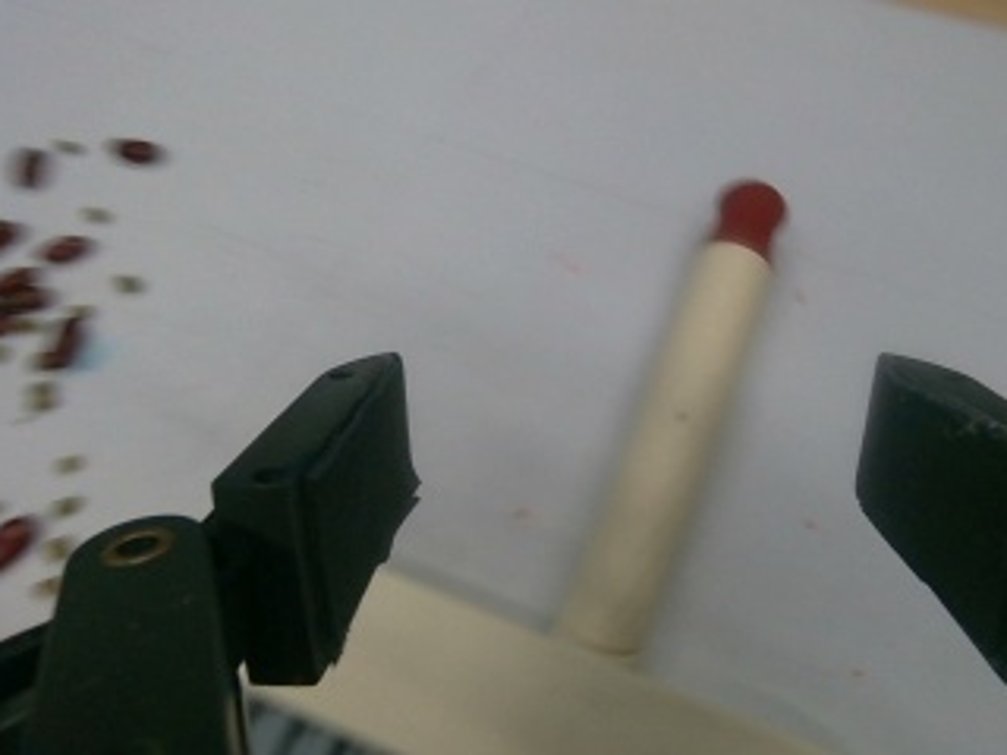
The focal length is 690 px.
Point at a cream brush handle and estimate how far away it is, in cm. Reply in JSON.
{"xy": [671, 438], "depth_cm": 18.5}
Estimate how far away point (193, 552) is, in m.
0.064
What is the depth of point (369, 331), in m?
0.199
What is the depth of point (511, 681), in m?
0.154
